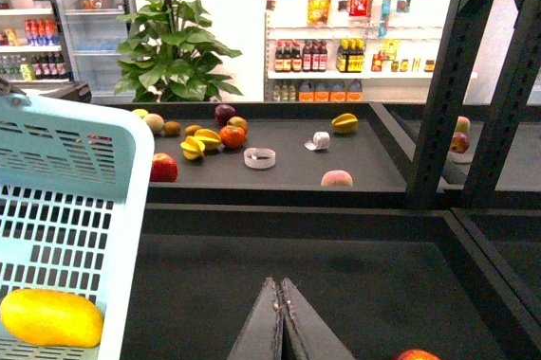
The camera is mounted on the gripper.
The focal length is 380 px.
(1) On which side, left or right, of the fingers is the yellow mango at (40, 316)?
Solution: left
(2) Am I supposed to move up or down in my camera frame to point at the yellow mango at (40, 316)?
Solution: down
(3) Looking down the gripper's axis, how far ahead of the tips is the yellow mango at (40, 316)?
Solution: 24cm
